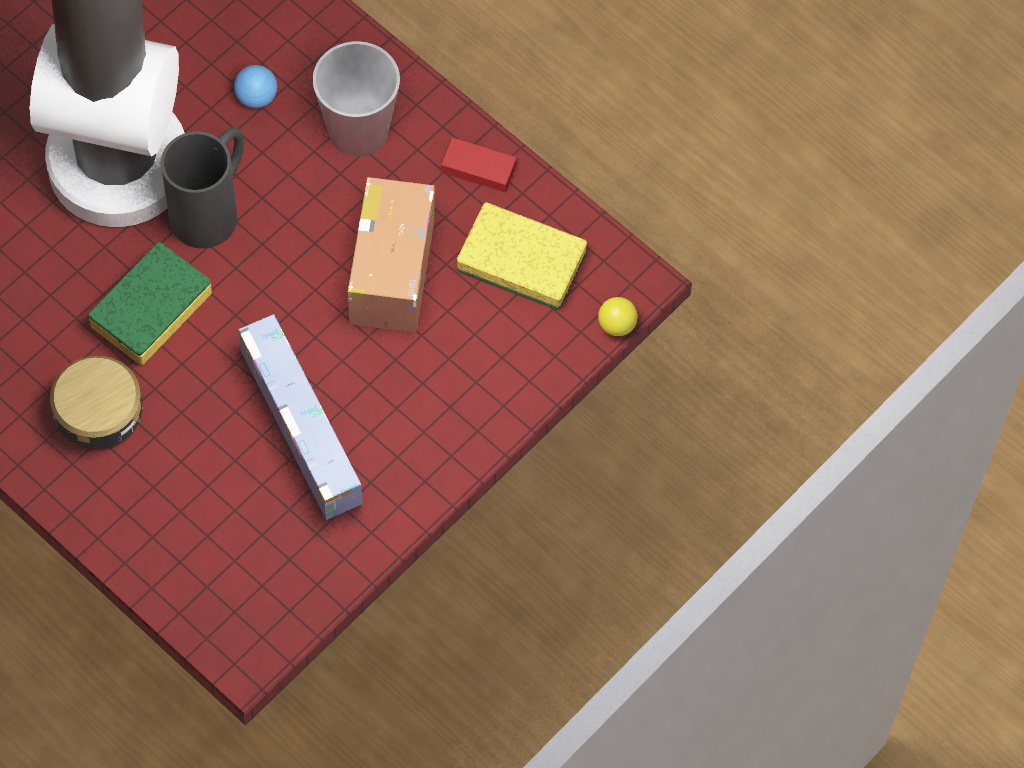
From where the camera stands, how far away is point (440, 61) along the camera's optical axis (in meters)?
4.14

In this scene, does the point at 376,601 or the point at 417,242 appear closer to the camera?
the point at 417,242

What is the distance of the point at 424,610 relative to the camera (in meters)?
3.83

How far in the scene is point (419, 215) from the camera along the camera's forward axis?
10.429 ft

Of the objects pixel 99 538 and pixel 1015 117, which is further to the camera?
pixel 1015 117

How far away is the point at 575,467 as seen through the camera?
390.9cm

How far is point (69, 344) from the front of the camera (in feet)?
10.47

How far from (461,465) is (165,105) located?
44.1 cm

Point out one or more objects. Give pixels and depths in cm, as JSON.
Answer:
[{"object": "box", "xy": [391, 254], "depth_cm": 316.0}, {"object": "can", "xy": [96, 402], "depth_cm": 312.8}]

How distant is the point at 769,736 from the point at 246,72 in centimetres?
82.7

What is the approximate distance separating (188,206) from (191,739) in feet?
2.71

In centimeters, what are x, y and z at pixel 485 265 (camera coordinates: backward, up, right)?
(-320.9, 11.4, -2.6)

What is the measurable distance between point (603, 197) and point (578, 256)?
855mm

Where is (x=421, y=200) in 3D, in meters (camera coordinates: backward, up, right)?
(-3.186, 0.176, -0.087)

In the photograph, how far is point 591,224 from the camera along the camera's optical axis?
325.9 cm

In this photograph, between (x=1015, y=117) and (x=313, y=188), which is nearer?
(x=313, y=188)

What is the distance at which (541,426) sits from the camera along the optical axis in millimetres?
3166

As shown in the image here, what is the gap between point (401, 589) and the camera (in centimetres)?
383.9
